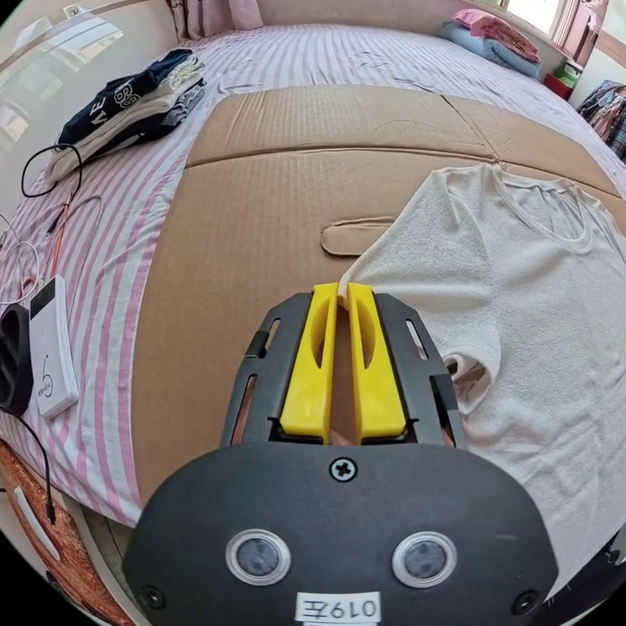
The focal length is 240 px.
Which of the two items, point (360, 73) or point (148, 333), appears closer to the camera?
point (148, 333)

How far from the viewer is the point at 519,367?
21.3 centimetres

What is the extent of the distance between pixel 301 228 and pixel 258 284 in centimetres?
9.4

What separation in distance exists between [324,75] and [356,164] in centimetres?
56.8

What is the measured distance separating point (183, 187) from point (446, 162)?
1.581 feet

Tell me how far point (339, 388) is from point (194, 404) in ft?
0.522

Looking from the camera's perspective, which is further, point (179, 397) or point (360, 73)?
point (360, 73)

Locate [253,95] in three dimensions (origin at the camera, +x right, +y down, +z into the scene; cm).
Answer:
(-17.7, -56.3, 44.4)

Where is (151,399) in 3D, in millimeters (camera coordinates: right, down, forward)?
(-194, 107, 240)

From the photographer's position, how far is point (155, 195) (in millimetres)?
351

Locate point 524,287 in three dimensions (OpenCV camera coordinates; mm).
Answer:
(290, -27, 242)

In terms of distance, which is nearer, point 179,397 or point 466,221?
point 179,397

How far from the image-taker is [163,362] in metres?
0.253

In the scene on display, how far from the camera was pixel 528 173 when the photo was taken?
32.3 cm

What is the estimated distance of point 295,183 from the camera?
323 millimetres

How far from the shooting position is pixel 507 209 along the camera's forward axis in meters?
0.283

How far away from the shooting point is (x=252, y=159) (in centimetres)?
34.9

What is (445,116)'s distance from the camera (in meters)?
0.382

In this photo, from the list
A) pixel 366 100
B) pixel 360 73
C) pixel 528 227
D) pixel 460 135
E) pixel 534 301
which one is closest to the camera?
pixel 534 301

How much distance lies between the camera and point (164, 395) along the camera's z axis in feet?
0.788

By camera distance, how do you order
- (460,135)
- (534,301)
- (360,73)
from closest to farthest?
(534,301) < (460,135) < (360,73)

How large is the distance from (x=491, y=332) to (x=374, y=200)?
0.779 ft

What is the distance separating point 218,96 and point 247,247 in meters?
0.635
